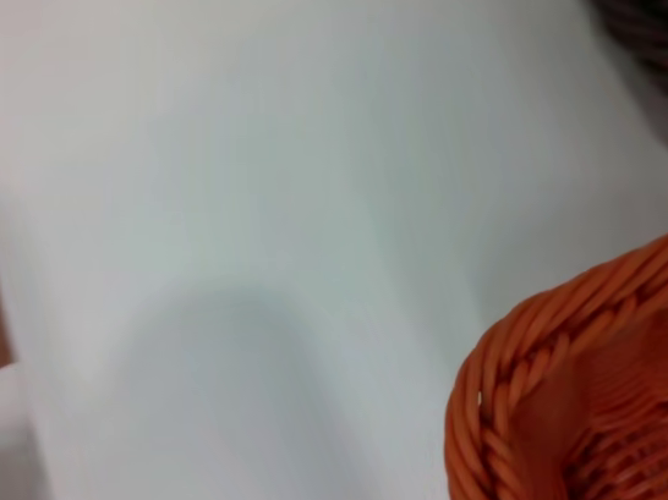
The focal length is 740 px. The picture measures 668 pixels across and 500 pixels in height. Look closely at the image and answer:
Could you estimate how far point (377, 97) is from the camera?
10.99 inches

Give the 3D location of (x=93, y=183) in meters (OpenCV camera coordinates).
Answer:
(-0.093, -0.026, 0.294)

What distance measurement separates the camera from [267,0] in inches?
11.66

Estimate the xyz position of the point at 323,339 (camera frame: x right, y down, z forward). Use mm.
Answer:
(-4, 32, 264)

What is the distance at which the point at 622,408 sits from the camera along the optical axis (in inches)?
8.94

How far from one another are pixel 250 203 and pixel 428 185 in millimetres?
67

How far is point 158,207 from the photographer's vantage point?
0.939 ft

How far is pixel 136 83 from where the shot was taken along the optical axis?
29.9 cm

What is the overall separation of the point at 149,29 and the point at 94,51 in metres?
0.024

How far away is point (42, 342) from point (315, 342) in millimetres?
104

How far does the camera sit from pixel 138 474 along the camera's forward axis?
0.266 metres

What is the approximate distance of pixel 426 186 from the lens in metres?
0.269

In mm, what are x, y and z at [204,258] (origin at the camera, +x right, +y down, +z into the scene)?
(-48, 3, 279)

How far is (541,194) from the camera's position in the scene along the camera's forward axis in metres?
0.260

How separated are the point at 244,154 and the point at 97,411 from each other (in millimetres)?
108

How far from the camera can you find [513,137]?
26.6cm

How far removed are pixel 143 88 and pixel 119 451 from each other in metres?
0.139

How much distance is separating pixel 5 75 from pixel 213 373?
0.153 meters
